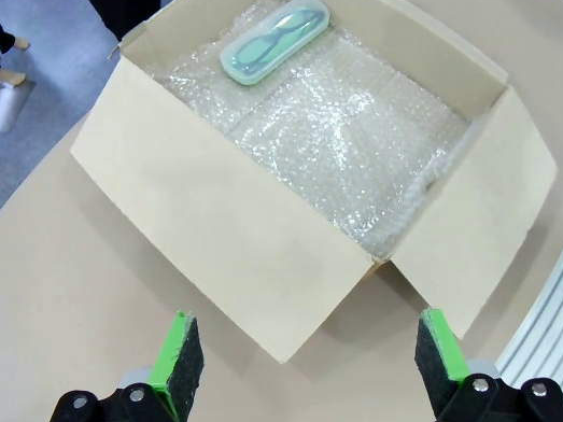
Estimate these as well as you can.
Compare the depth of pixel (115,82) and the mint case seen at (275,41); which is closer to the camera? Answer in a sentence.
Of the two, pixel (115,82) and the mint case seen at (275,41), the one nearest the camera is pixel (115,82).
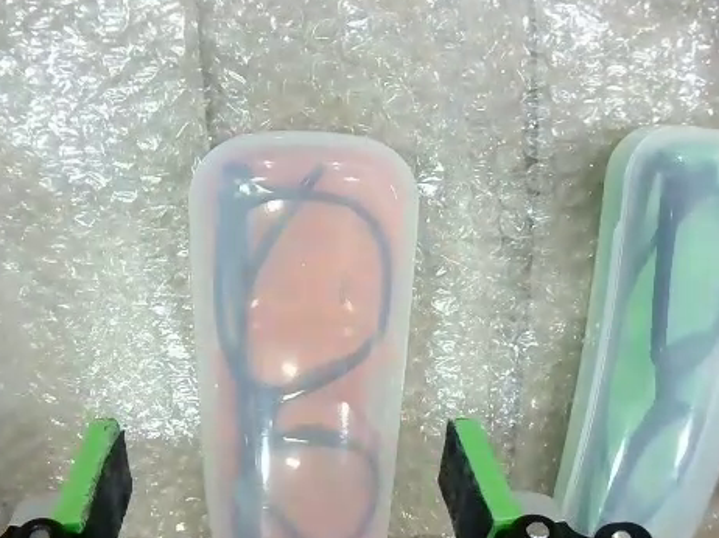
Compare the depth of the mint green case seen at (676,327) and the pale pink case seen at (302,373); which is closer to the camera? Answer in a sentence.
Of the two, the mint green case seen at (676,327) and the pale pink case seen at (302,373), the one nearest the camera is the mint green case.
